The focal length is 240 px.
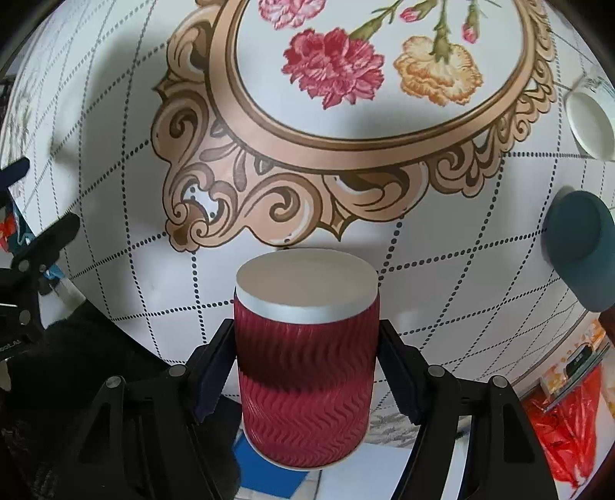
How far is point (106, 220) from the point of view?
0.14m

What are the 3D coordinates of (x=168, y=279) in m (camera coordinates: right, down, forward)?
(-0.108, 0.014, 0.165)

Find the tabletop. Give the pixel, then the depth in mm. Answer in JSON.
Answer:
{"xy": [442, 277], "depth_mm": 146}

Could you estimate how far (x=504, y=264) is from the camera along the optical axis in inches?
5.40

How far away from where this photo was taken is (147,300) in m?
0.18

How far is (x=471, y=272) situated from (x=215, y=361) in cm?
17.1

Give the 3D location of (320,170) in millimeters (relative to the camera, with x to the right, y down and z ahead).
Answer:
(8, -49, 121)

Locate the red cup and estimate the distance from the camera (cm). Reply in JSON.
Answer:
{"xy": [305, 369], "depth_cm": 7.9}

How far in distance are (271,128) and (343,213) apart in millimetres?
62

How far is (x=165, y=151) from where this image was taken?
0.387 ft

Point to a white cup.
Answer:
[590, 127]

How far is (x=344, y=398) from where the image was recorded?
0.08 metres

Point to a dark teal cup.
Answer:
(576,261)

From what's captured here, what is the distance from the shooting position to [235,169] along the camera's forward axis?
12.3 centimetres

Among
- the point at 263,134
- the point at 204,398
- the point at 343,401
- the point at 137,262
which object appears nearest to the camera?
the point at 204,398

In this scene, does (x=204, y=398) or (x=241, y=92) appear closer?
(x=204, y=398)

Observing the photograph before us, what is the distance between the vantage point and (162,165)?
12.2cm

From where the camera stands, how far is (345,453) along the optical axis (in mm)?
90

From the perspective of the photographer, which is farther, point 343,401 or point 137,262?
point 137,262

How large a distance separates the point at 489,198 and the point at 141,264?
0.858 ft

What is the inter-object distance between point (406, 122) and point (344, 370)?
0.12m
